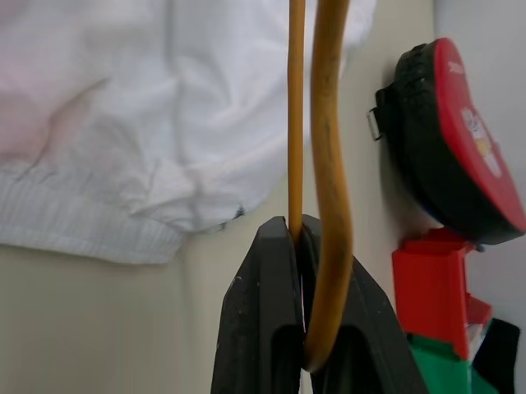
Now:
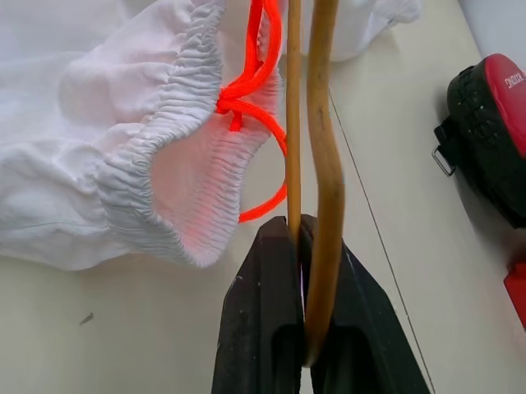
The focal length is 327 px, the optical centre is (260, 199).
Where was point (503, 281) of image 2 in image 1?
[392, 253]
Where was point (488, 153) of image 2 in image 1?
[415, 123]
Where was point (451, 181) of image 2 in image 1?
[376, 147]
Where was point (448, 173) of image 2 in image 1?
[375, 137]
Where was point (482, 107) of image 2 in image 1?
[422, 79]
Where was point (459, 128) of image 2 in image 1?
[397, 96]
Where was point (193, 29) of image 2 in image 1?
out of view
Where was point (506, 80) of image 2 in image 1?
[449, 62]
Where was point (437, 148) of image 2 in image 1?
[373, 109]
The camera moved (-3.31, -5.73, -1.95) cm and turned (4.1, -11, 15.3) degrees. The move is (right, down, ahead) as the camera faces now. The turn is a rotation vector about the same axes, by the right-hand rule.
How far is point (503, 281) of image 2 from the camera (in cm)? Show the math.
In image 1: (392, 253)
Lens distortion: small
With the camera's turn undone = (392, 253) rotated by (-4.1, 11, -15.3) degrees = (488, 234)
Disparity in y = 234 - 281 = -47 px
Pixels from centre = 234 - 199 = 35 px
Depth = (focal length * move down - pixels from centre * move ahead) / disparity = (327 * (-5.73) - 35 * (-1.95)) / (-47) = (-1873.71 - (-68.25)) / (-47) = -1805.46 / (-47) = 38.4 cm
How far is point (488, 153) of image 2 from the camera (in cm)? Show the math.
In image 1: (415, 123)
Lens distortion: small
With the camera's turn undone = (415, 123) rotated by (-4.1, 11, -15.3) degrees = (469, 90)
Disparity in y = 90 - 153 = -63 px
Pixels from centre = 90 - 199 = -109 px
Depth = (focal length * move down - pixels from centre * move ahead) / disparity = (327 * (-5.73) - (-109) * (-1.95)) / (-63) = (-1873.71 - 212.55) / (-63) = -2086.26 / (-63) = 33.1 cm
